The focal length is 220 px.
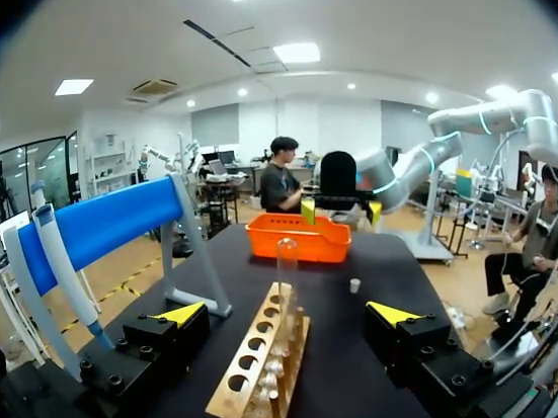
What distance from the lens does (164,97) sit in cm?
387.5

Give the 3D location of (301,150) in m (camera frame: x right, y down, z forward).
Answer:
(0.548, -1.474, 5.230)

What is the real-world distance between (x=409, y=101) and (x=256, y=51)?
151.55 inches

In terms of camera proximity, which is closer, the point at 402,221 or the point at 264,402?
the point at 264,402

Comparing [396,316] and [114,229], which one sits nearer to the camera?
[396,316]

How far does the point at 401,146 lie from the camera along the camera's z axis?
4635mm

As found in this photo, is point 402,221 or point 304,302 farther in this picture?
point 402,221

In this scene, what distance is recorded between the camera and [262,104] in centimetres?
525.7

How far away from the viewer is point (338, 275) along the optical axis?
50.2 cm

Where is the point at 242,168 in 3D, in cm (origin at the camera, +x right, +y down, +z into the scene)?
(-92.8, -104.1, 539.0)

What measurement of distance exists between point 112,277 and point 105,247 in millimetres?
2282

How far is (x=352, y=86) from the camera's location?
3.772m

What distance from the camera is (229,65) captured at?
2.952 m

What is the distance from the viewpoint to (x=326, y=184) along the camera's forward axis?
1.293ft

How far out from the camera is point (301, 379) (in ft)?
0.770

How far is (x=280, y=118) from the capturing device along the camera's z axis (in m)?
5.305

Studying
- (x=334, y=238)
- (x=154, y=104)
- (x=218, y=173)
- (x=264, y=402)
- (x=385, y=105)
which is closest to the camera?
(x=264, y=402)

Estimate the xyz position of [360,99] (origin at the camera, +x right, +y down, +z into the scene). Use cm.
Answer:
(195.7, -274.5, 456.3)

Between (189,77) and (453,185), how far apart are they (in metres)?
5.323

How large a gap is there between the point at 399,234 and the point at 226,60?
11.696 feet

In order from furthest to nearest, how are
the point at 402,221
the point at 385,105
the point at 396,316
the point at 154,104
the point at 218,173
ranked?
the point at 385,105 > the point at 154,104 > the point at 402,221 > the point at 218,173 > the point at 396,316

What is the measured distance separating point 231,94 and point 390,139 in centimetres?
396.4

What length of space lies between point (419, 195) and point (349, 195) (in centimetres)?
514.5
